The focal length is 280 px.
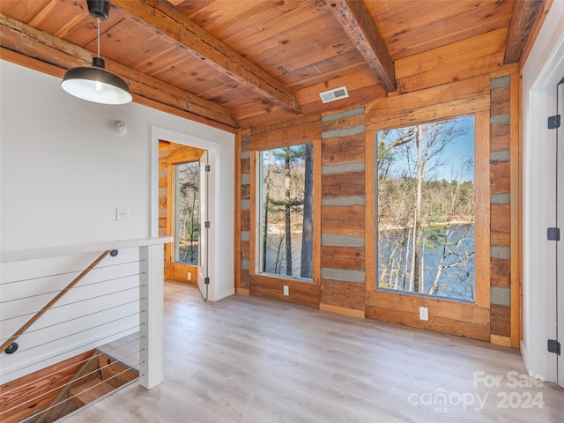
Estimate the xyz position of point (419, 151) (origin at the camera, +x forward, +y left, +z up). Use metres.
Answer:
(3.05, -1.52, 0.67)

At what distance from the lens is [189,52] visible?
2.30 m

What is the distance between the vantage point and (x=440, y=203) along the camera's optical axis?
2.93 meters

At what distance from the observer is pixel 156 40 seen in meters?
2.48

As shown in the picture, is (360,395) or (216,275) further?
(216,275)

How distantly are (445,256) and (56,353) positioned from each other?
381cm

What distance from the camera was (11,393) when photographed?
217 cm

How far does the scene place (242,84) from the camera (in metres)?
2.86

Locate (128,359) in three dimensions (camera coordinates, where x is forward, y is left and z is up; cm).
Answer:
(247, 138, -133)

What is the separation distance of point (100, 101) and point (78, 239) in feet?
4.27

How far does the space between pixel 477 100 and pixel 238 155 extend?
3.10 meters

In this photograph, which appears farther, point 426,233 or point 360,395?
point 426,233

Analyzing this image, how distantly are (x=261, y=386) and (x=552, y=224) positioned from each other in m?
2.46

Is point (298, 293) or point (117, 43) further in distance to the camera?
point (298, 293)

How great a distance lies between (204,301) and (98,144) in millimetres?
2434

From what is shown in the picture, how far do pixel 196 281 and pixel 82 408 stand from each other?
321 cm

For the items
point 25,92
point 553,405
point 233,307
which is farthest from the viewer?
point 233,307

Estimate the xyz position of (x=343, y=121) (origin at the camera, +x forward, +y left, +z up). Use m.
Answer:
(3.45, -0.77, 1.13)

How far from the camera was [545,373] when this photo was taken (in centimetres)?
206

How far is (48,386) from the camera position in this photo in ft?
7.84

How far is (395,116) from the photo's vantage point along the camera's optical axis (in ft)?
10.2

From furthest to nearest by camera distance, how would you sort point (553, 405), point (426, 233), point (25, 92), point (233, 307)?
point (233, 307) > point (426, 233) > point (25, 92) > point (553, 405)

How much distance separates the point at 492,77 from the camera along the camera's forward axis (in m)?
2.61
